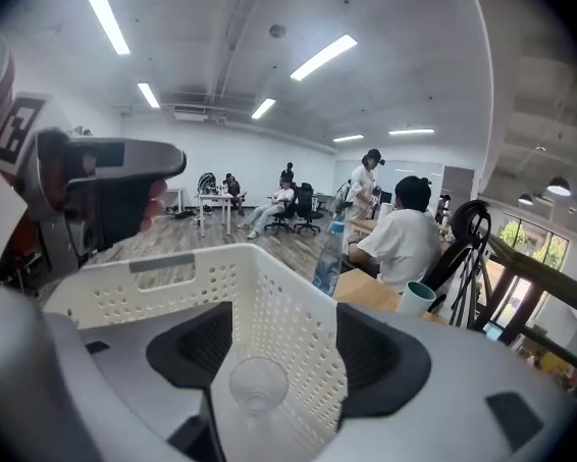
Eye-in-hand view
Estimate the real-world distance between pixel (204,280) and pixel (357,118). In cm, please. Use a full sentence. The 3D distance between pixel (204,280) and pixel (357,118) comes to 612.8 cm.
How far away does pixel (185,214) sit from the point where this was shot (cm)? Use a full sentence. The estimated depth of pixel (185,214) from the camera is 365.4 cm.
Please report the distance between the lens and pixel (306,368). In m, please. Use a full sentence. From where the picture was taken, pixel (306,368) is about 0.153 m away.
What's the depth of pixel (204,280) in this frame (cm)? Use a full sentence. In camera coordinates, pixel (204,280) has a depth of 19.3 cm.
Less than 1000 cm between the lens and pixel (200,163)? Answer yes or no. yes
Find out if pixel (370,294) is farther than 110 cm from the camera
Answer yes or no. no
